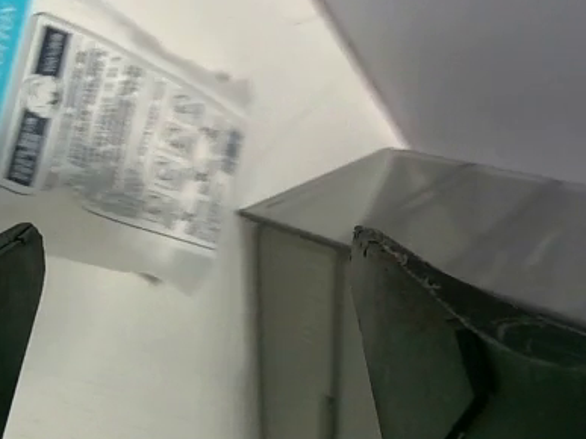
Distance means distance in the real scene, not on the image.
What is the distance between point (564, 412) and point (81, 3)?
205 millimetres

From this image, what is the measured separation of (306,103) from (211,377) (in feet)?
0.529

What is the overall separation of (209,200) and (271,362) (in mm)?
142

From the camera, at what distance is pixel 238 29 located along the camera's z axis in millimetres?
279

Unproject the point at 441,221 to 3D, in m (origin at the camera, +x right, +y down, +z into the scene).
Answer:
(0.076, 0.001, 0.320)

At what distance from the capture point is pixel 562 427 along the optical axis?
6.2cm

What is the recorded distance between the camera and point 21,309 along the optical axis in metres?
0.128

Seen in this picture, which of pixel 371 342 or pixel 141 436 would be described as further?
pixel 141 436

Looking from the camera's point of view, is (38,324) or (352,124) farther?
(352,124)

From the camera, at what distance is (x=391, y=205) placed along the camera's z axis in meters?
0.334

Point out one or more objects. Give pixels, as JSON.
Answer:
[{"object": "white-and-light-blue packet", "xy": [31, 108]}]

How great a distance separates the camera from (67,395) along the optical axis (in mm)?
250

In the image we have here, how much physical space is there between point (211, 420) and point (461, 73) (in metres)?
0.236

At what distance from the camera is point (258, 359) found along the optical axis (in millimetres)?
358

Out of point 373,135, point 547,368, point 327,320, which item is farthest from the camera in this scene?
point 373,135

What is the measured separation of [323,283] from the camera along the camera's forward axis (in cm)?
28.8

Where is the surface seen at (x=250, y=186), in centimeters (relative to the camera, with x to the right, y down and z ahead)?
(-2.3, -1.7, 31.6)

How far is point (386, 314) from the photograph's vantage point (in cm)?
12.1
